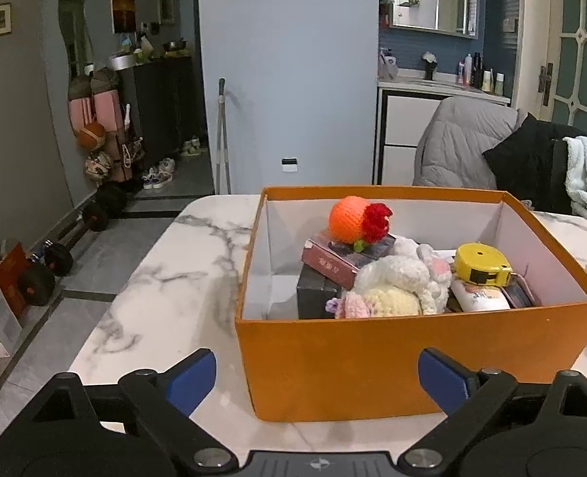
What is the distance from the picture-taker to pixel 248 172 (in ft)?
5.86

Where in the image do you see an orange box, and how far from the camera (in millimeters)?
(367, 364), 203 millimeters

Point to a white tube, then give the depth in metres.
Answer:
[483,299], 0.236 metres

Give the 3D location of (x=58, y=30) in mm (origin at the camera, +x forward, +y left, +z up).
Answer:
(1571, 1440, 1290)

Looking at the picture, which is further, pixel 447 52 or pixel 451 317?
pixel 447 52

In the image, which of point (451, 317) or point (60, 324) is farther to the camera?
point (60, 324)

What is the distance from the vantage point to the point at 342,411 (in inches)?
9.13

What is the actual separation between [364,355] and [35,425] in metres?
0.18

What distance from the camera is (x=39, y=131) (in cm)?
160.6

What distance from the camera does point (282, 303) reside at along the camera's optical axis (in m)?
0.35

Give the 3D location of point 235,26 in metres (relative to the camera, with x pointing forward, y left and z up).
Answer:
(1.412, 0.271, 0.955)

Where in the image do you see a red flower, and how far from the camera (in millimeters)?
(377, 221), 253 millimeters

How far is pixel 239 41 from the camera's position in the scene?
57.17 inches

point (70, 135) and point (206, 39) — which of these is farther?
point (70, 135)

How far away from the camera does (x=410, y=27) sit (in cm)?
185.3

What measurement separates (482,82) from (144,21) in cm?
261.7

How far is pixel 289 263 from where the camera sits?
378 millimetres

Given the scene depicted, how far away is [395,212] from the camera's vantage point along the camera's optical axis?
0.35m

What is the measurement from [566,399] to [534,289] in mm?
249

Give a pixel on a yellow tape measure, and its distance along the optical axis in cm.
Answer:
(483, 264), 24.9 cm

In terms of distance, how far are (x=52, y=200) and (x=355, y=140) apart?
171.8 cm
